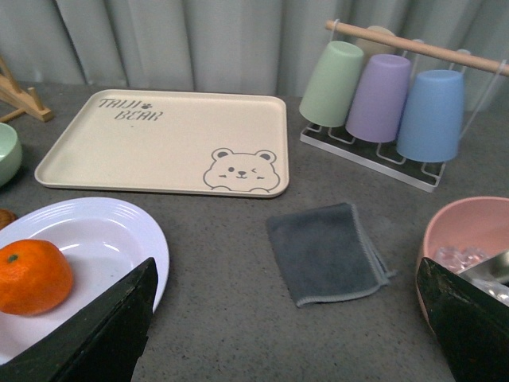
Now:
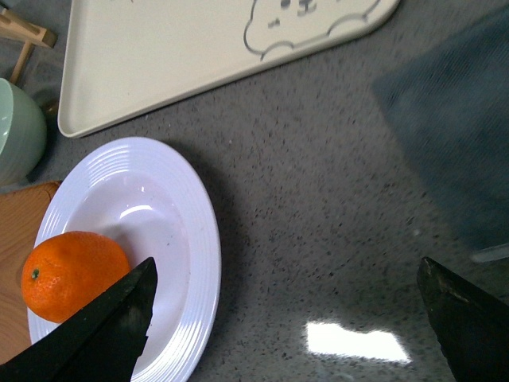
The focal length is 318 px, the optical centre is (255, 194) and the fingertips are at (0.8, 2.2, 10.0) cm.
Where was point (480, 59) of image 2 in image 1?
[311, 223]
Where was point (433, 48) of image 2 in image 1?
[294, 213]
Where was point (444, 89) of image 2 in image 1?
[296, 231]
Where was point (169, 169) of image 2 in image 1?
[140, 224]
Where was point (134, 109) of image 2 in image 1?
[110, 185]
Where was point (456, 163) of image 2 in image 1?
[296, 261]
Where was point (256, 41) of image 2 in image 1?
[210, 180]
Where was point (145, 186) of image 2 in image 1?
[110, 232]
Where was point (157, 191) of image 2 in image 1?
[120, 237]
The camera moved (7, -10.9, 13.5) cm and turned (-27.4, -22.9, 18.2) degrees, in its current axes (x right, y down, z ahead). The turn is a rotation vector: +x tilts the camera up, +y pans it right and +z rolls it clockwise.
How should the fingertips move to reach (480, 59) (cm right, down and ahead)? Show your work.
Match in image 1: (311, 223)
Lens distortion: small
Without the rotation = (311, 223) rotated by (27.4, 22.9, -18.2) degrees = (455, 4)
Parallax in y = 4 - 59 = -55 px
Pixels from centre = 4 - 194 = -190 px
Depth = (focal length · move down - pixels from centre · move ahead) / parallax = (318 · (-10.9) - (-190) · 13.5) / (-55) = (-3466.2 - (-2565)) / (-55) = -901.2 / (-55) = 16.4 cm
Right of the camera ≈ 11.8 cm
Down from the camera ≈ -7.1 cm
Offset = (right, down, depth) - fingertips = (11.8, -7.1, 16.4) - (0.8, 2.2, 10.0) = (11.0, -9.3, 6.4) cm
Is that point where the fingertips would close? no
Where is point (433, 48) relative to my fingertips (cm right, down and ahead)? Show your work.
Match in image 1: (294, 213)
Lens distortion: small
Without the rotation = (294, 213) rotated by (27.4, 22.9, -18.2) degrees = (428, 1)
Parallax in y = 1 - 48 = -47 px
Pixels from centre = 1 - 194 = -193 px
Depth = (focal length · move down - pixels from centre · move ahead) / parallax = (318 · (-10.9) - (-193) · 13.5) / (-47) = (-3466.2 - (-2605.5)) / (-47) = -860.7 / (-47) = 18.3 cm
Right of the camera ≈ 10.4 cm
Down from the camera ≈ -8.6 cm
Offset = (right, down, depth) - fingertips = (10.4, -8.6, 18.3) - (0.8, 2.2, 10.0) = (9.6, -10.8, 8.3) cm
Is that point where the fingertips would close? no
